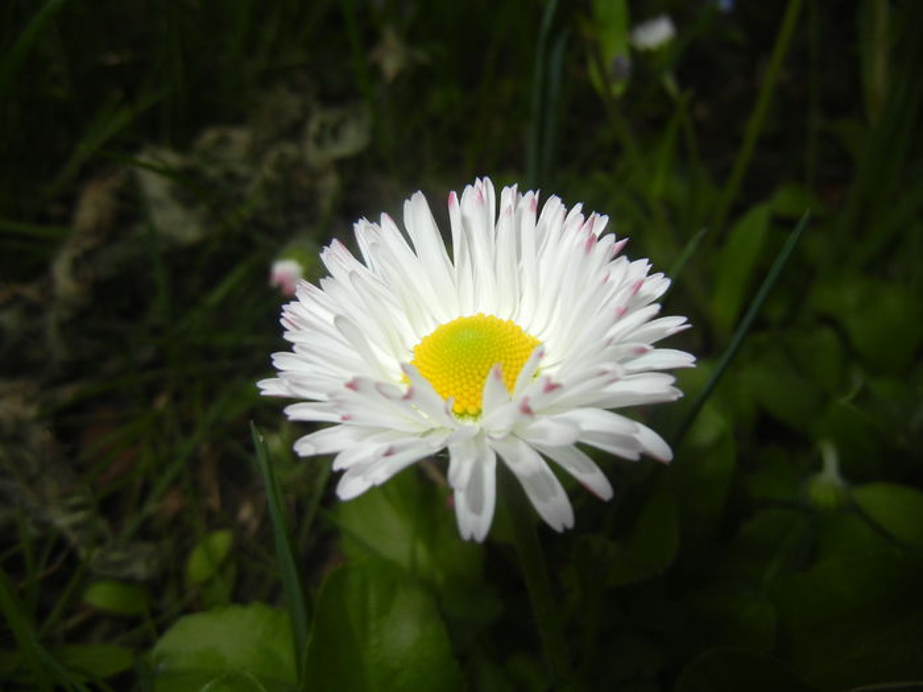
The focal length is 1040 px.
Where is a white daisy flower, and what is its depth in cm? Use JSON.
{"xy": [480, 352], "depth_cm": 6.4}
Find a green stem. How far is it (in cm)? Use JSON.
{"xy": [538, 584], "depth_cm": 6.2}
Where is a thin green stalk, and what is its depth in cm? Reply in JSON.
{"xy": [285, 552], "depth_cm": 6.4}
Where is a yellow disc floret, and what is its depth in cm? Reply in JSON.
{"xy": [472, 357], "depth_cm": 6.4}
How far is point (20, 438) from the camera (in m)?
0.09
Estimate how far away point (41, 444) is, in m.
0.09
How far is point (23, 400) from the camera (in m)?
0.10
